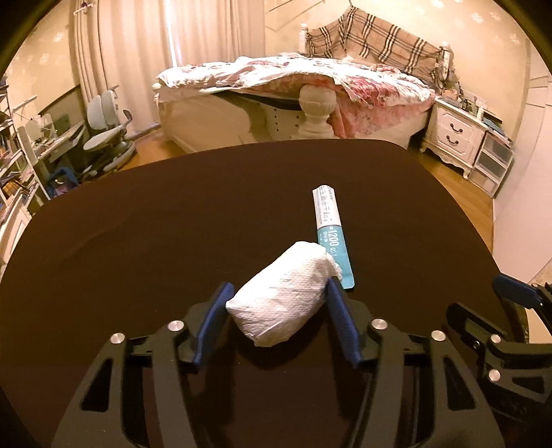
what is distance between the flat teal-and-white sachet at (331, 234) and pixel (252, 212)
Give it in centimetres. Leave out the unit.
7.2
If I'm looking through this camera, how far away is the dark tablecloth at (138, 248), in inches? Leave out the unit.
6.3
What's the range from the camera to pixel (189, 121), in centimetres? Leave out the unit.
113.9
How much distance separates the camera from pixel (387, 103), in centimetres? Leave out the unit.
64.0
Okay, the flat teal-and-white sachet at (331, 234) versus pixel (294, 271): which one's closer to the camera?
pixel (294, 271)
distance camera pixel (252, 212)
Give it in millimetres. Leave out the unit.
183
